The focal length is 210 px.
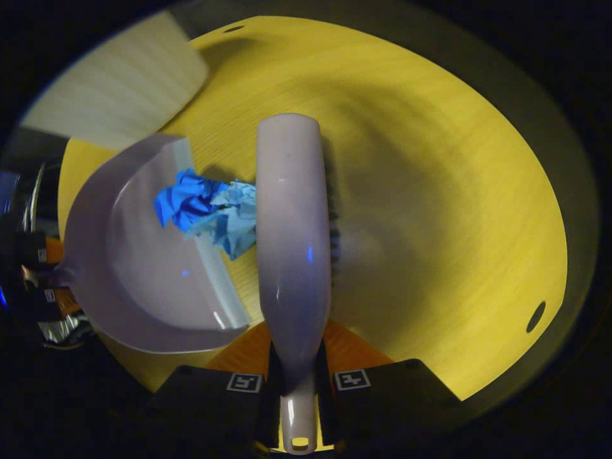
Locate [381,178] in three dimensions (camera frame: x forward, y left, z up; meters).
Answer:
(0.124, -0.050, 0.038)

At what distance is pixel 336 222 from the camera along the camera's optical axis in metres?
0.129

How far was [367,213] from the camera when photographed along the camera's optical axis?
126 mm

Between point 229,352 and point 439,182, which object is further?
point 439,182

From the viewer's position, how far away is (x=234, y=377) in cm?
5.7

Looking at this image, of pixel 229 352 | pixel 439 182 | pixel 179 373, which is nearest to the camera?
pixel 179 373

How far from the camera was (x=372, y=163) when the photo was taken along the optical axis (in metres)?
0.124

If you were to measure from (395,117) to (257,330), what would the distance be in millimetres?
190

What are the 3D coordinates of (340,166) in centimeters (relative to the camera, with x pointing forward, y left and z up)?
(12.7, -2.3, 4.7)

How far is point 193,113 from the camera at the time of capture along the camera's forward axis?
142mm

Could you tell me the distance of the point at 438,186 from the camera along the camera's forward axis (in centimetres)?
11.8

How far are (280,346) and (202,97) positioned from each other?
239 millimetres

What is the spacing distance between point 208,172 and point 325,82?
12.9 cm

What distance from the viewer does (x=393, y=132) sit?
121 mm

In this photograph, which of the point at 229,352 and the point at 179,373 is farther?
the point at 229,352

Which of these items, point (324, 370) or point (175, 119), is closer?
point (324, 370)

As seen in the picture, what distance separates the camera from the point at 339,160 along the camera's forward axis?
127 millimetres

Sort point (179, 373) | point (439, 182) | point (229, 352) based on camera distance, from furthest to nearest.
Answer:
point (439, 182), point (229, 352), point (179, 373)

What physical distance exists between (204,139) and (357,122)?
0.405 feet

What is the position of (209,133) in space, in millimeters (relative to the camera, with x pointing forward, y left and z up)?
(140, 79, 93)

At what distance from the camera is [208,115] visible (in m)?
0.140

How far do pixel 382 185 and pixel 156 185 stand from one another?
0.625ft

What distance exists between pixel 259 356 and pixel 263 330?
0.025m
